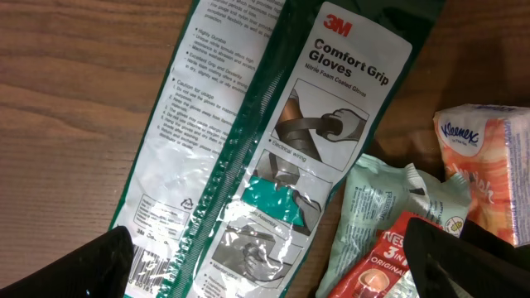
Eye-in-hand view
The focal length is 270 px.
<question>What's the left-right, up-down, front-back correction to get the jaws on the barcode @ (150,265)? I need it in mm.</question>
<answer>left: 79 mm, down: 82 mm and forward: 64 mm</answer>
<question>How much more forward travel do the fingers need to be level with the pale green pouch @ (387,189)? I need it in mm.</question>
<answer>70 mm</answer>
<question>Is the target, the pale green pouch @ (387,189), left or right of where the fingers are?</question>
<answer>right</answer>
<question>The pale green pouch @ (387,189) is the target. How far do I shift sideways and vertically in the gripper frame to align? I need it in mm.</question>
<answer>right: 77 mm and down: 22 mm</answer>
